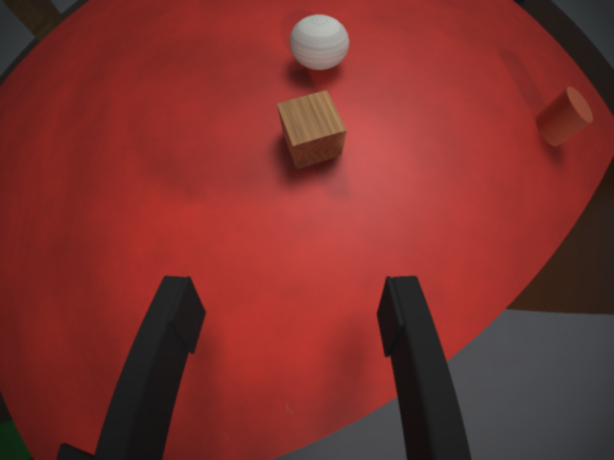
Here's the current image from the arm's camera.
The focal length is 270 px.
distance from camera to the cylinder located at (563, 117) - 5.4 in
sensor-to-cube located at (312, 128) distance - 5.4 in
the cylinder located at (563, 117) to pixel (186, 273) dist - 12.2 in
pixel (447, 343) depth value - 5.5 in
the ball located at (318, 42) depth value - 5.7 in
